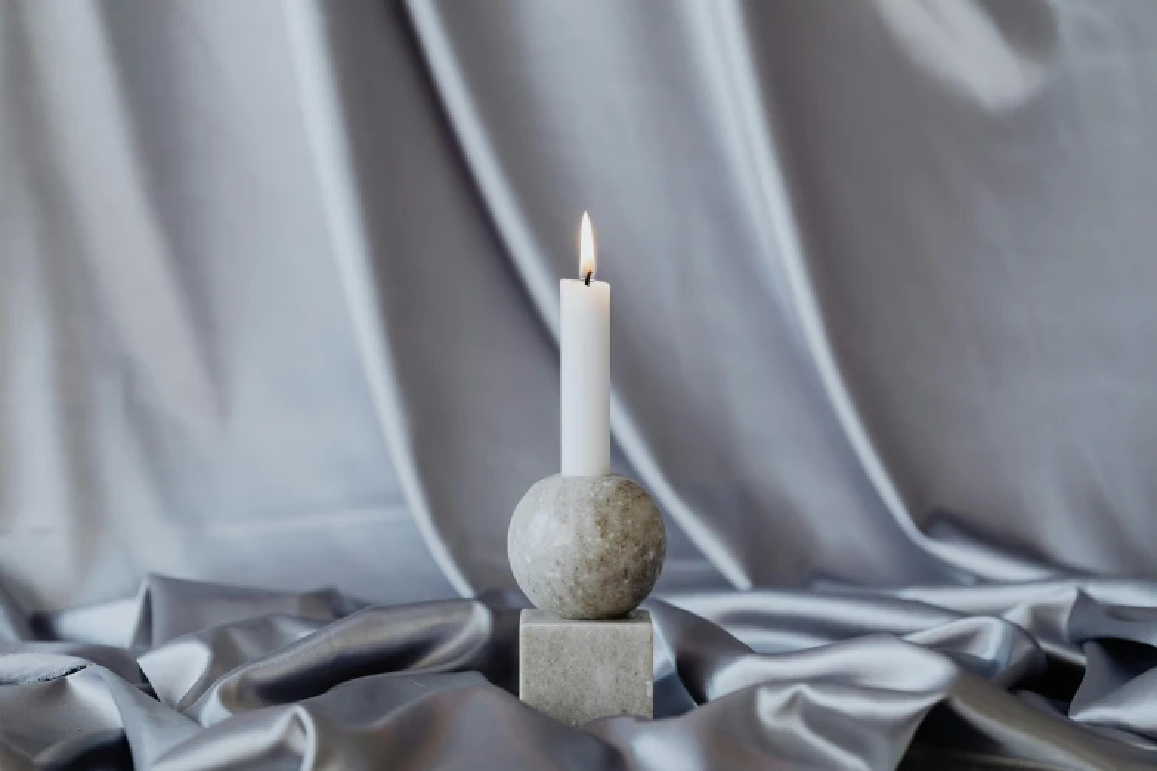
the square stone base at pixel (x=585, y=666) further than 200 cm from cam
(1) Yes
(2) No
2
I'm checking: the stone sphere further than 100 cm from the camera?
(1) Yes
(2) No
2
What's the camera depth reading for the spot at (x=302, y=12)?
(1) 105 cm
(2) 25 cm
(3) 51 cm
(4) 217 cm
1
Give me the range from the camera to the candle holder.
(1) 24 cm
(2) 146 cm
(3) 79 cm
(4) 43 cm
3
